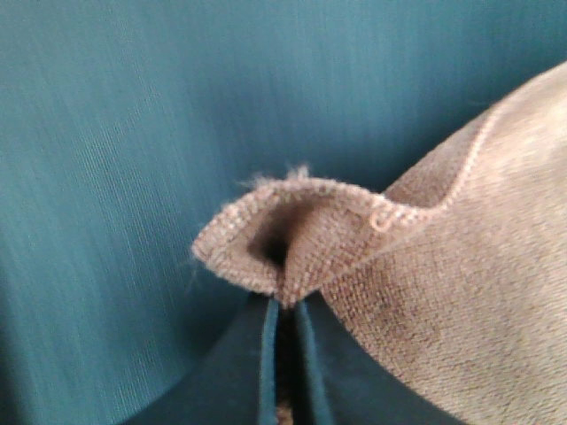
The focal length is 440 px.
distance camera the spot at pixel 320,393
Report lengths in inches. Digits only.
2.6
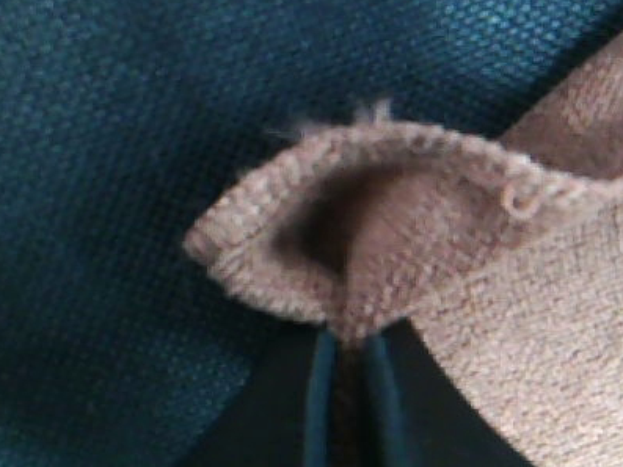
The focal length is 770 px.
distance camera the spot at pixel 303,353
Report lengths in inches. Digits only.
3.8
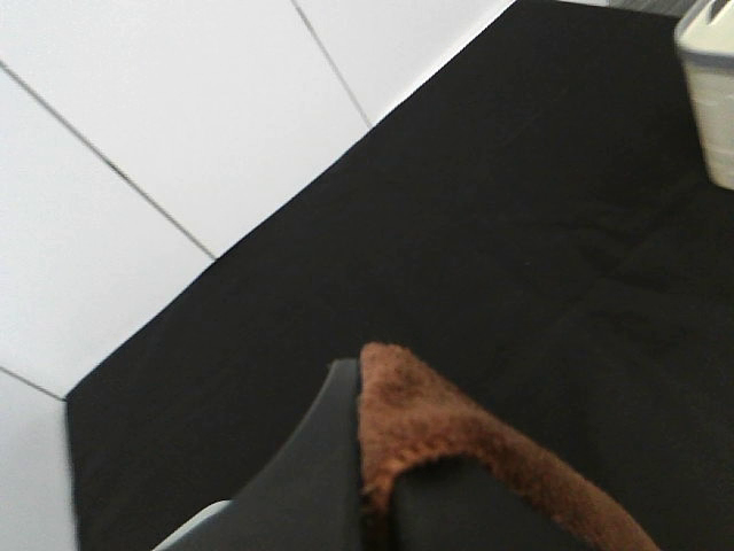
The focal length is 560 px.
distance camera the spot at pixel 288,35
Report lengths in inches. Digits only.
30.1
